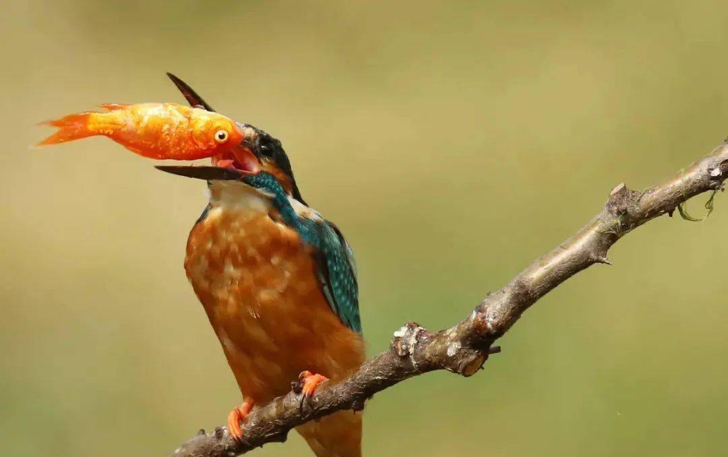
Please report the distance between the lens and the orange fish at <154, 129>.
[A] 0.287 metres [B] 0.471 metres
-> B
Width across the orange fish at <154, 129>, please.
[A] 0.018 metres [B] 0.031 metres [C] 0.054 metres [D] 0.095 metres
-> A
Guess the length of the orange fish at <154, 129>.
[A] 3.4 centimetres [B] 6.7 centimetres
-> B
